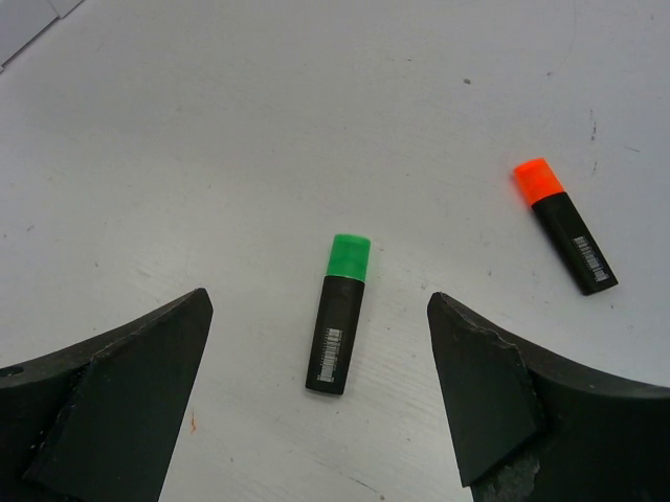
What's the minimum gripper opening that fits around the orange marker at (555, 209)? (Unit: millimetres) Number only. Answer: 25
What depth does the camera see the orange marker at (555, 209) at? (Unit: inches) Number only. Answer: 11.3
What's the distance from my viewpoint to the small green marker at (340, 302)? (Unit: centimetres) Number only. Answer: 26.4
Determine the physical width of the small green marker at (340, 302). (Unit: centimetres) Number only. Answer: 2.6
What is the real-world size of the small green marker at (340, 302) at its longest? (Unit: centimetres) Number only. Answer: 10.3
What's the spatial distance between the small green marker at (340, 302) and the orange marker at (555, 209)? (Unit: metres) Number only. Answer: 0.165
